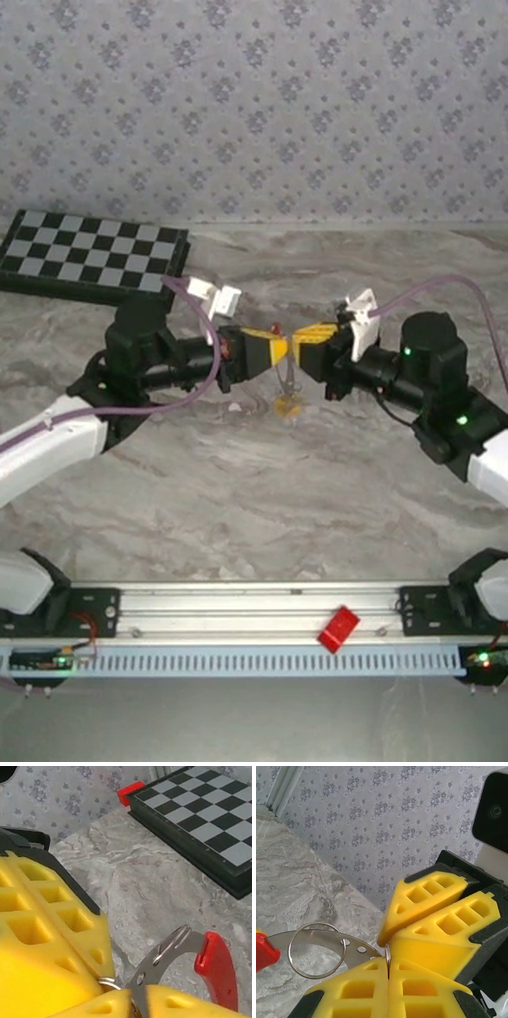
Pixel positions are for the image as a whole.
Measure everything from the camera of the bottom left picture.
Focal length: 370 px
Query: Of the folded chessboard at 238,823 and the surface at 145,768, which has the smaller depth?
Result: the folded chessboard at 238,823
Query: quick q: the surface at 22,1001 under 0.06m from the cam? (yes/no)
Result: no
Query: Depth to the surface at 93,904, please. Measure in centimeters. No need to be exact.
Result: 13cm
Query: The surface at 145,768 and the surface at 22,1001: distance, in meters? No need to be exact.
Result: 0.85m
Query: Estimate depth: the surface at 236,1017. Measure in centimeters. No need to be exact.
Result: 7cm
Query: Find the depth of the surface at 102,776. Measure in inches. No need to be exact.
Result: 32in
